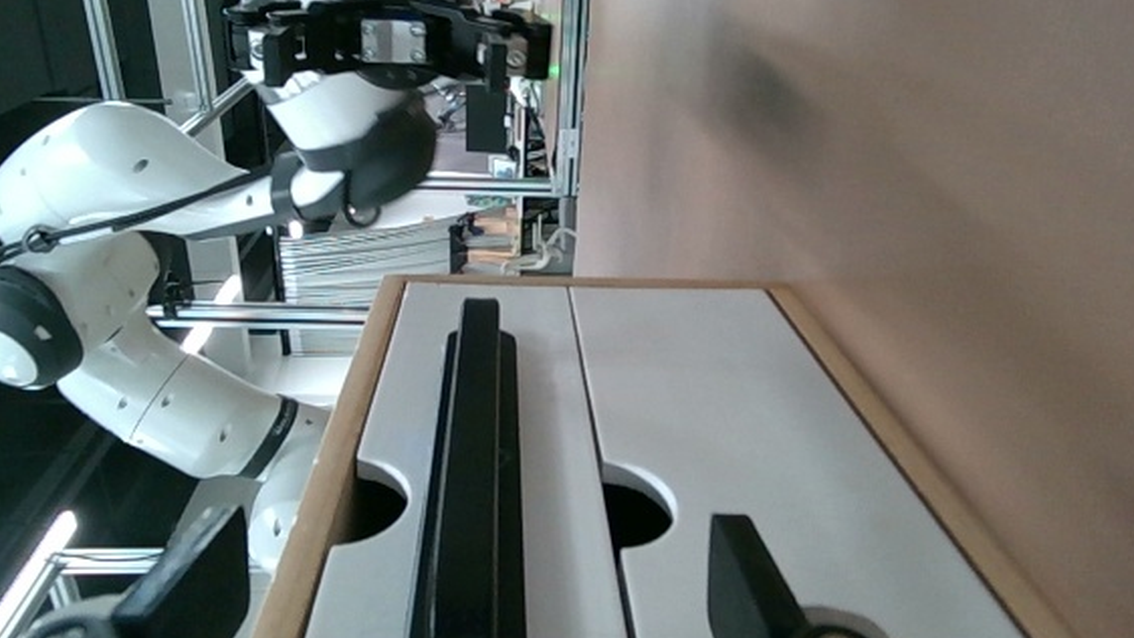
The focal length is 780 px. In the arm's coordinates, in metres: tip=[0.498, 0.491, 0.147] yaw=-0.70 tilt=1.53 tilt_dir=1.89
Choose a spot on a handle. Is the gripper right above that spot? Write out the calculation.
Handle: at (471, 523)
Where the gripper would land: (1128, 517)
Offset right in the image ≈ -0.022 m
Offset up in the image ≈ 0.003 m
Image right, in the arm's axes = (cos(yaw), sin(yaw)) = (cos(-0.70), sin(-0.70)) = (0.765, -0.644)
Image up, in the arm's axes = (-sin(yaw), cos(yaw)) = (0.644, 0.765)
Move = offset right * image right + offset up * image up = -0.022 * (0.765, -0.644) + 0.003 * (0.644, 0.765) = (-0.015, 0.016) m
Goal = tip + move = (0.498, 0.491) + (-0.015, 0.016) = (0.483, 0.507) m
Distance to move = sqrt((-0.015)^2 + 0.016^2) = 0.022 m
Lined up (within 0.02 m)? 0.022 >= 0.02, so no
